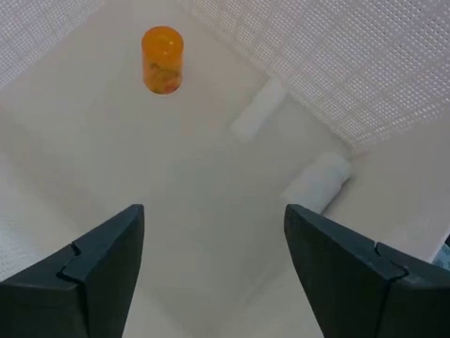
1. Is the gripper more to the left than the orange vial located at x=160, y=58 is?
Nope
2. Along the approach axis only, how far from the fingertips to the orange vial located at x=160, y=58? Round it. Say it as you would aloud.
Nineteen centimetres
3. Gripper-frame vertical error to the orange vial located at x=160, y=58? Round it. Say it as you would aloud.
Five centimetres up
